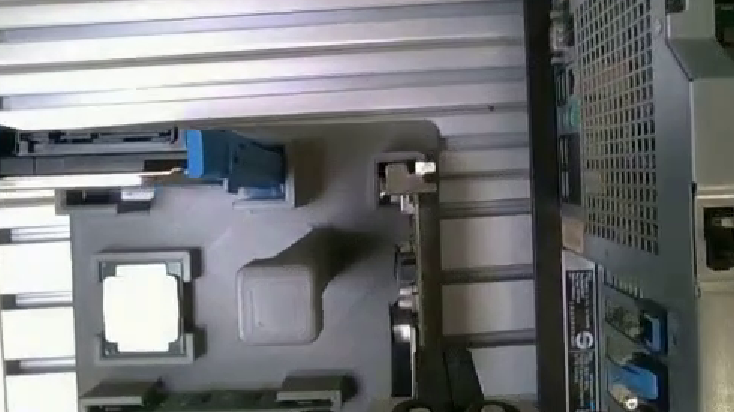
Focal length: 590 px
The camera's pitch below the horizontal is 86 deg.
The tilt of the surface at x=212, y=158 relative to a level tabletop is 76 deg.
